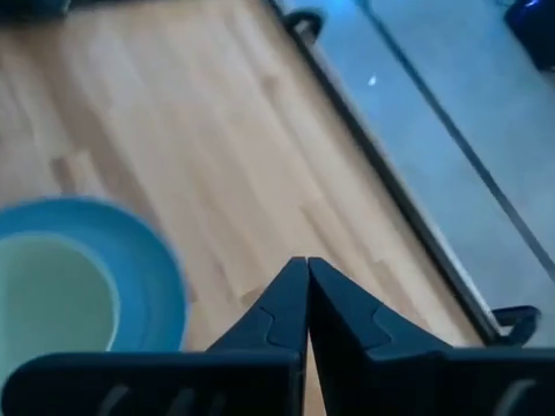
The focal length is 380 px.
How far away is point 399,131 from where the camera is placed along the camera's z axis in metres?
1.946

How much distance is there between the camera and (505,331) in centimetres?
55.5

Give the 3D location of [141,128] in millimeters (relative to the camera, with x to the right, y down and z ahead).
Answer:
(-184, -108, 508)

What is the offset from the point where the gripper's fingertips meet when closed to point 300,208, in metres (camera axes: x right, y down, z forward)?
(0.022, -0.018, 0.424)

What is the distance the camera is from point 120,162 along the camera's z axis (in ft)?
1.575

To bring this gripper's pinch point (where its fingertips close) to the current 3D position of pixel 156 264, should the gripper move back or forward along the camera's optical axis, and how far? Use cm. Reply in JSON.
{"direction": "forward", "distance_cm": 32.7}

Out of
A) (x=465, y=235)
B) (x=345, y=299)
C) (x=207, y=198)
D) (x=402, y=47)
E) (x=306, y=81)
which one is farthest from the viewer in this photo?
(x=402, y=47)

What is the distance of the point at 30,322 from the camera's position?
361 millimetres

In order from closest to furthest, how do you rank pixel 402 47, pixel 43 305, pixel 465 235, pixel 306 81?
pixel 43 305 → pixel 306 81 → pixel 465 235 → pixel 402 47

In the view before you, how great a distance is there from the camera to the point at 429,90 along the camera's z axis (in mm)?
2131

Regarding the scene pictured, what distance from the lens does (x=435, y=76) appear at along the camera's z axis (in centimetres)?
220.1

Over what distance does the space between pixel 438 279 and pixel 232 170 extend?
34.2cm

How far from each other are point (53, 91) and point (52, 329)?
1.020 ft

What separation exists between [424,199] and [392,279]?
4.582ft

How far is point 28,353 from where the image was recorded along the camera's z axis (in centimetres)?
35.5

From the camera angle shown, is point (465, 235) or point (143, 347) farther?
point (465, 235)

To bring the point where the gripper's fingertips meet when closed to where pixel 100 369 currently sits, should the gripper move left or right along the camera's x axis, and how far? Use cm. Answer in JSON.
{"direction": "left", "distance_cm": 2.6}

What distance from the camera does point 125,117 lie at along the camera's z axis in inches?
19.99

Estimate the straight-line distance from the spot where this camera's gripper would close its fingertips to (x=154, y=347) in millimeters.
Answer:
349

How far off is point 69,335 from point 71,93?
1.043ft

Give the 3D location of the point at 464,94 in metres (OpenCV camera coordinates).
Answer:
(1.099, -0.670, 2.208)

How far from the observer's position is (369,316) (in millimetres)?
70

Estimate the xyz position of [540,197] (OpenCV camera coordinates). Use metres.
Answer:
(1.440, -0.060, 2.049)

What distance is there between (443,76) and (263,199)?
6.942 ft

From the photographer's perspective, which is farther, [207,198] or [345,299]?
[207,198]

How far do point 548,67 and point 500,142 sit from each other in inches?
35.03

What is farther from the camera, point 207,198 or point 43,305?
point 207,198
